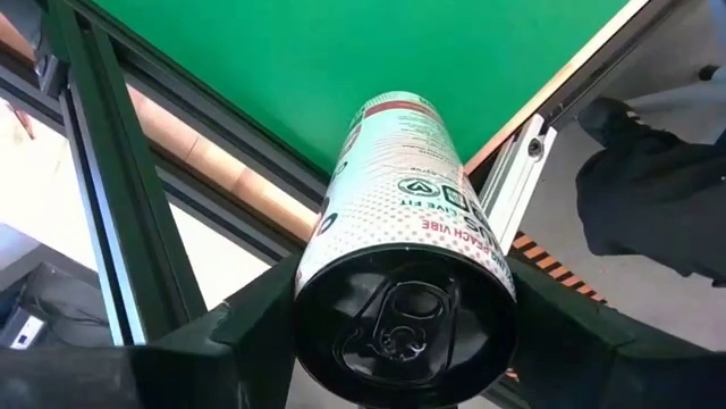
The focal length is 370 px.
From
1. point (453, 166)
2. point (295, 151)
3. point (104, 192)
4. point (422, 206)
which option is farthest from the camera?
point (295, 151)

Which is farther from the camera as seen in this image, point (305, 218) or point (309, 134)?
point (305, 218)

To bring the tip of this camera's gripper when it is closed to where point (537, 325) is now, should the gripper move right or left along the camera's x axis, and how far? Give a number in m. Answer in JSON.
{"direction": "right", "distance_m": 0.028}

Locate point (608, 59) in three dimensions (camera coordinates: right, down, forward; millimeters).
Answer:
(141, -86, 211)

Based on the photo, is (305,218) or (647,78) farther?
(647,78)

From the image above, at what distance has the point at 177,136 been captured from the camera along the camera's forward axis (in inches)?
9.88

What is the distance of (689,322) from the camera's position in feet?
5.201

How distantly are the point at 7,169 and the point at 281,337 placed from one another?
32.2 centimetres

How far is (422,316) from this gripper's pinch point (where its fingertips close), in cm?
2.6

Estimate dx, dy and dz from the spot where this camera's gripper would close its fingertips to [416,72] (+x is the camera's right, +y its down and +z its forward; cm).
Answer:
(2.1, -10.1, 11.2)

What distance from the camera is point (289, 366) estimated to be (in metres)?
0.087

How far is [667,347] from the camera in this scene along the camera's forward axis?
5.8 centimetres

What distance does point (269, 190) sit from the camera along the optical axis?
0.271m

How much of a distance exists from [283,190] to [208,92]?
77 mm

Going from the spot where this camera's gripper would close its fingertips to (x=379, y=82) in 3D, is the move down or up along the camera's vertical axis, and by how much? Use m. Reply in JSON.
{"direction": "up", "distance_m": 0.096}

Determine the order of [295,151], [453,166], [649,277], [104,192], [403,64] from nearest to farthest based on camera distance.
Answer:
[453,166], [104,192], [403,64], [295,151], [649,277]

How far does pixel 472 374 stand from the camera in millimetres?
90

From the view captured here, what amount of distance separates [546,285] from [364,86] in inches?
6.97

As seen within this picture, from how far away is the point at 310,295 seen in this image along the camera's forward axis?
0.085 m

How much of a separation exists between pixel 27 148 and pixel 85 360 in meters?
0.321

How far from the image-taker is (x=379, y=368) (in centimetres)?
9.0

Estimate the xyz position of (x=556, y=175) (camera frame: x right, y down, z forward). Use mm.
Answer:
(675, -115, 1297)

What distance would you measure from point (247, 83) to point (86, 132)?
99mm

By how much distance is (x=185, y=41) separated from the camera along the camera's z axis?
0.221m

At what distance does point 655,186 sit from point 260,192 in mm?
661

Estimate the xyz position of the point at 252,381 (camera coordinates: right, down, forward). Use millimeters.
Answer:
(-21, 32, 67)

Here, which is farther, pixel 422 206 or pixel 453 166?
pixel 453 166
